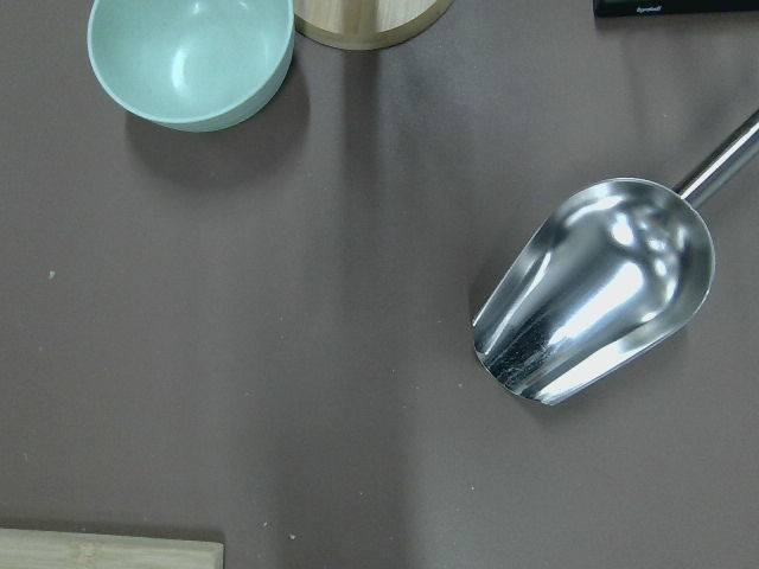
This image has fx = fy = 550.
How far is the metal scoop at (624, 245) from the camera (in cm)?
31.8
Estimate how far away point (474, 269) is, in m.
0.363
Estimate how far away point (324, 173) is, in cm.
38.2
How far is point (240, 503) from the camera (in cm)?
35.5
